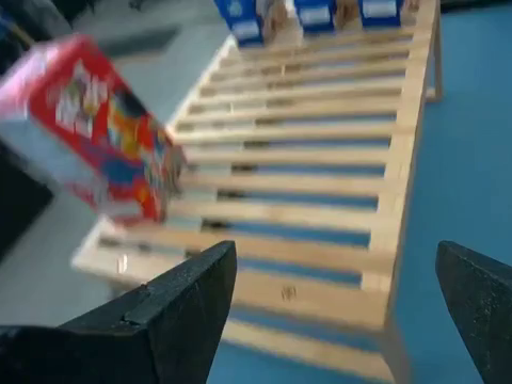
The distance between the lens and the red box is 21.2 centimetres.
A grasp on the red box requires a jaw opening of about 8.3 centimetres.
